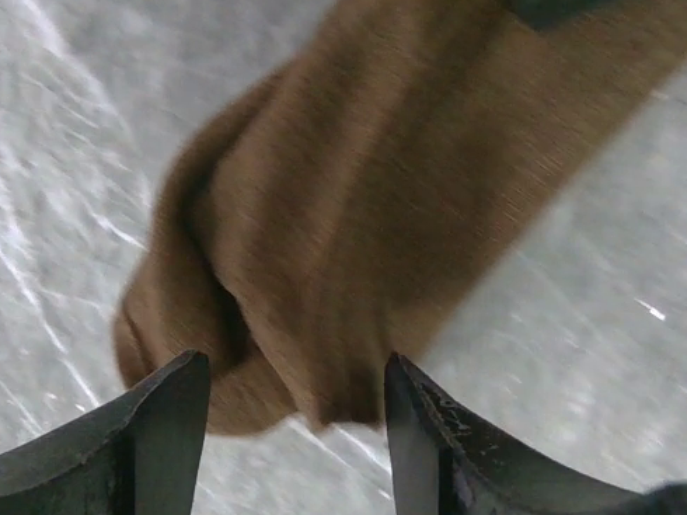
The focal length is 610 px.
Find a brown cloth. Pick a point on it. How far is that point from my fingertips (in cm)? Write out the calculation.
Where the fingertips would meet: at (294, 363), depth ≈ 14.9 cm
Brown cloth: at (368, 176), depth ≈ 15.4 cm
Ahead = object depth - fingertip depth = 15.4 - 14.9 = 0.5 cm
Right of the fingertips ≈ 1.8 cm
Down from the fingertips ≈ -4.7 cm
Distance = sqrt(ahead^2 + right^2 + down^2) = sqrt(0.5^2 + 1.8^2 + (-4.7)^2) = 5.1 cm
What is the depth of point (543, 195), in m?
0.15
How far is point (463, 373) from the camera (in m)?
0.19
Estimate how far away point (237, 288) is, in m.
0.17
